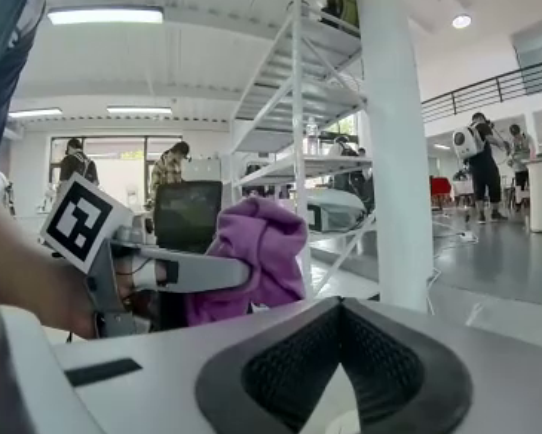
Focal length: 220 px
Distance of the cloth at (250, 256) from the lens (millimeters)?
About 239 millimeters

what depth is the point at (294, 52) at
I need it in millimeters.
About 1015 millimeters

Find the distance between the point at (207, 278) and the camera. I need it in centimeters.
About 22.2 centimeters

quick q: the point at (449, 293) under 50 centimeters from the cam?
No

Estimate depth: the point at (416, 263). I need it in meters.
About 1.011 meters

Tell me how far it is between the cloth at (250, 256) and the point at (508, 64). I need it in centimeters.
About 753.8 centimeters

